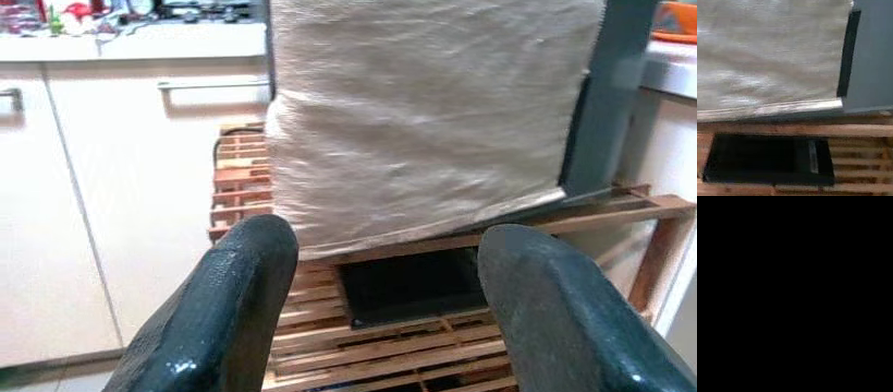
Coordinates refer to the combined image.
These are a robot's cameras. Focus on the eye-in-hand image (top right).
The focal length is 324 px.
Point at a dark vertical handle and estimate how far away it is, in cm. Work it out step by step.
Location: (850, 52)
Opposite edges: (840, 96), (855, 10)
Size in the image = √((855 − 840)² + (96 − 10)²) = 87 px
True size ≈ 11.2 cm
Distance = focal length × true size / size in the image = 324 × 11.2 / 87 = 41.7 cm
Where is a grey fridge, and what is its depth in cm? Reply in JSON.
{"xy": [892, 18], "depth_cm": 39.8}
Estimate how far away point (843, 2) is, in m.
0.38
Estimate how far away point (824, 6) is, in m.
0.38
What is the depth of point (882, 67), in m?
0.44
